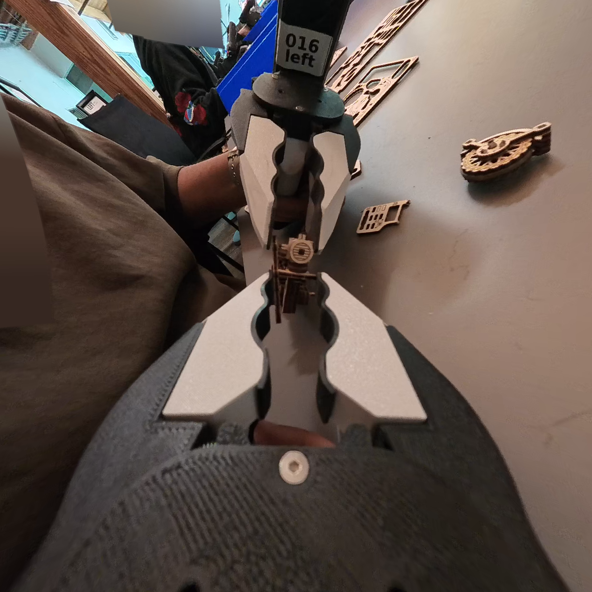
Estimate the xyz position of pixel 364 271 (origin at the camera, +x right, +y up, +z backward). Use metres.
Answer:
(0.053, 0.019, -0.191)

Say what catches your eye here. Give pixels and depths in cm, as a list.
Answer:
- person [185, 83]: 105.2 cm
- wooden part sheets [372, 73]: 35.7 cm
- wooden model [293, 281]: 15.2 cm

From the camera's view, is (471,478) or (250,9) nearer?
(471,478)

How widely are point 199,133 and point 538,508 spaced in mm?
1418

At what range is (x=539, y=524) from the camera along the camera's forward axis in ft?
0.286

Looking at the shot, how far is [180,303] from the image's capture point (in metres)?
0.262

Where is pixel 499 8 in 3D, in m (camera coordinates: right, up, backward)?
(0.201, 0.284, -0.245)

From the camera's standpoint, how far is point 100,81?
4.711 feet

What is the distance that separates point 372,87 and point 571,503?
431 millimetres

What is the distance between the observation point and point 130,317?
196 mm

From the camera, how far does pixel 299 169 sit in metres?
0.213

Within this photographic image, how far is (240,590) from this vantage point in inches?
1.44

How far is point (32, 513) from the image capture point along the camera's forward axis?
127 mm

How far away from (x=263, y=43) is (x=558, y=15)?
0.502 m

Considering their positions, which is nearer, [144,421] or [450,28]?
[144,421]

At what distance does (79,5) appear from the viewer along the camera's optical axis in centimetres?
424.4

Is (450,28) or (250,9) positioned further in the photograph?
(250,9)

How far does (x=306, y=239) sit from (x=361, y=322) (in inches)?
2.94
